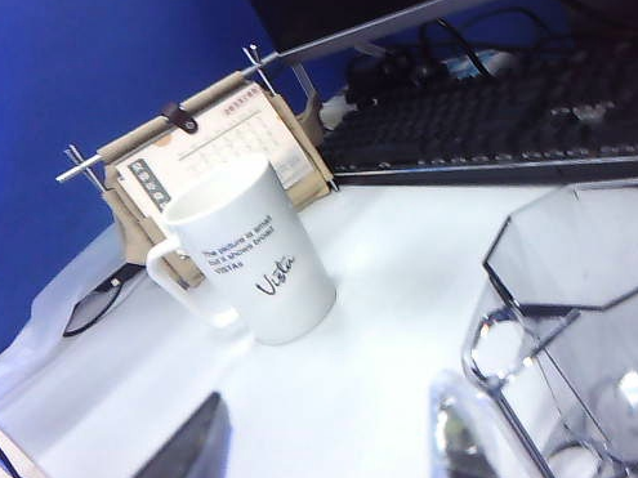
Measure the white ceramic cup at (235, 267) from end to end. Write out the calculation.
Physical size ≈ 13.0 cm
Opposite edges: (192, 187), (276, 343)
Size in the image = √((276 − 192)² + (343 − 187)²) = 177 px
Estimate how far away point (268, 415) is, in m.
0.373
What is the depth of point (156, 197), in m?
0.578
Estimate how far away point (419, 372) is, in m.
0.347
